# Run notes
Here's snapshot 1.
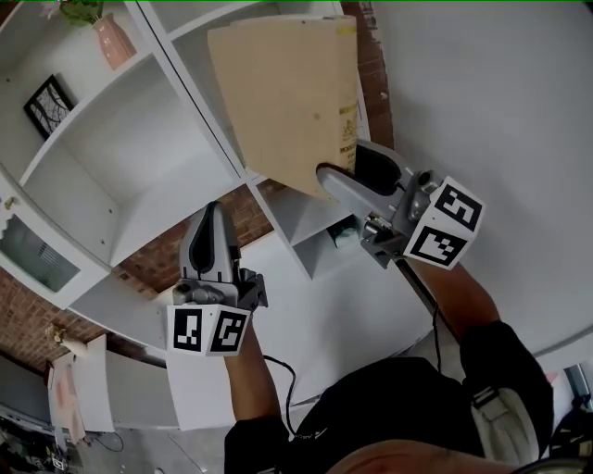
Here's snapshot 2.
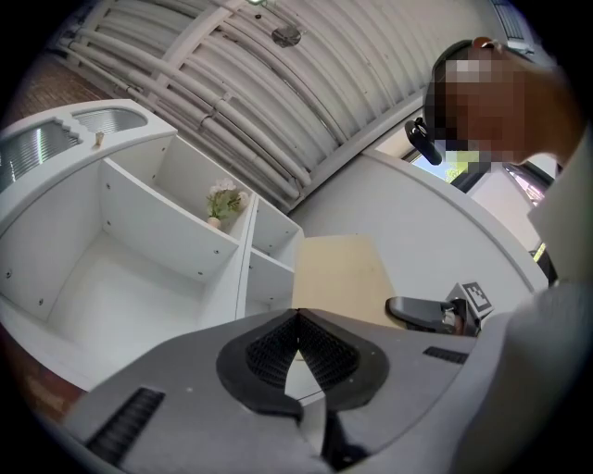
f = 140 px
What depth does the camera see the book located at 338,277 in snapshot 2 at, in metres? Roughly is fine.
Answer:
Around 0.22m.
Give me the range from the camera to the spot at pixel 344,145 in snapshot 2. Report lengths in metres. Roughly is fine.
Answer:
Its depth is about 1.29m.
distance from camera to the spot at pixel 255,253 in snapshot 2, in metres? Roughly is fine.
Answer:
0.35m, roughly.
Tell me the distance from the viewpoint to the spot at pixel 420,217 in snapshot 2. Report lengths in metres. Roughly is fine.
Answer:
Looks like 0.62m.
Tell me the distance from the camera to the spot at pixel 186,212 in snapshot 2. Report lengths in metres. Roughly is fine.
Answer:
Maybe 0.25m.
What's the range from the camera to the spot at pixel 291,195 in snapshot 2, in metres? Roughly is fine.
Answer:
About 1.22m.
